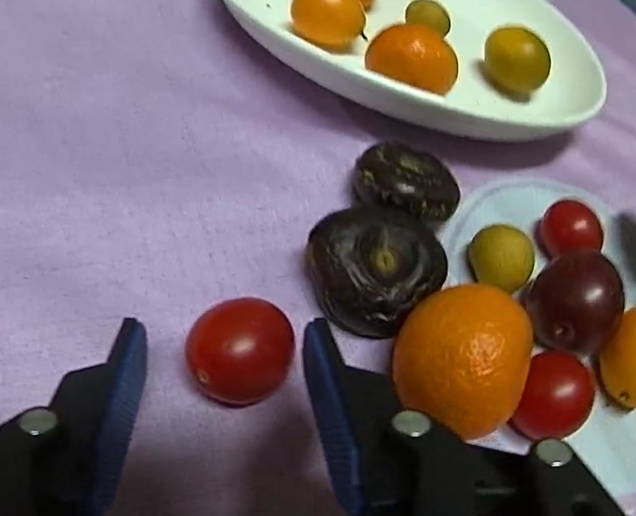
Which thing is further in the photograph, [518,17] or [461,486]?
[518,17]

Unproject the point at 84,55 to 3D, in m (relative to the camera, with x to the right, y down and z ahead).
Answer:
(-0.112, -0.099, 0.205)

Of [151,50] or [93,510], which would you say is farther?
[151,50]

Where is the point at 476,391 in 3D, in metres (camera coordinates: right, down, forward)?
(0.041, 0.034, 0.118)

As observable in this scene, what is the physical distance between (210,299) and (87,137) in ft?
0.285

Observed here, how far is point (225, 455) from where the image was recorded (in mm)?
125

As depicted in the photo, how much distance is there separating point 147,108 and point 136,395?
13.3cm

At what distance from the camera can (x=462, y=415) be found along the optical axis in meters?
0.119

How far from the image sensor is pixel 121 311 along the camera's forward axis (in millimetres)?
141

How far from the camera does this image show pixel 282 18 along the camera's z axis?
251mm

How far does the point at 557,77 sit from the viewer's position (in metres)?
0.278

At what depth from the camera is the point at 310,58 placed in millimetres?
186

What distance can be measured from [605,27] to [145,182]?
1.526 ft

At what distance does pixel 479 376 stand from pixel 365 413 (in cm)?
4.1

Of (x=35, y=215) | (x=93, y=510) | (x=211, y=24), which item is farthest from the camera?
(x=211, y=24)

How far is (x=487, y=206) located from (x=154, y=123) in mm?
147

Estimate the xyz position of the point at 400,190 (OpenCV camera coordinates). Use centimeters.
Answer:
(2.9, -2.3, 17.0)

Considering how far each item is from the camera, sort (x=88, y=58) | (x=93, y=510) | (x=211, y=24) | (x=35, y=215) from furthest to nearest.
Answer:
1. (x=211, y=24)
2. (x=88, y=58)
3. (x=35, y=215)
4. (x=93, y=510)

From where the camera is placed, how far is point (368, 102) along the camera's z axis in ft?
0.649

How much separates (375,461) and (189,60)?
0.668 ft

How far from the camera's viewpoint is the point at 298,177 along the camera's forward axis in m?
0.189

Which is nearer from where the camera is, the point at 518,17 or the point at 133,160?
the point at 133,160

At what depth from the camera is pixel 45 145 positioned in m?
0.167
